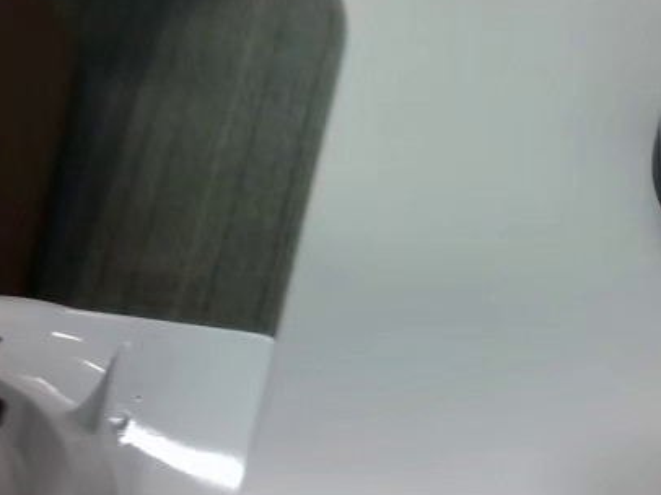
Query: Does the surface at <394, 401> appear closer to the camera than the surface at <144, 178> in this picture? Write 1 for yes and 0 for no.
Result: 1
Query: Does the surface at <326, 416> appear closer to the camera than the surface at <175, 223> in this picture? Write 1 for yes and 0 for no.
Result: 1
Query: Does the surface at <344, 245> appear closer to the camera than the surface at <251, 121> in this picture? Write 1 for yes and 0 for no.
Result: 1
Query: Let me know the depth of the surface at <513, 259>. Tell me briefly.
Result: The depth is 30.4 cm.
